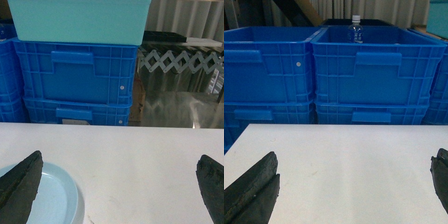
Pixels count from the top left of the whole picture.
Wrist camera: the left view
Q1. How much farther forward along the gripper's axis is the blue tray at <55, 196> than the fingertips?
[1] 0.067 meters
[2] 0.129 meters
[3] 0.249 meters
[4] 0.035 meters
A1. [2]

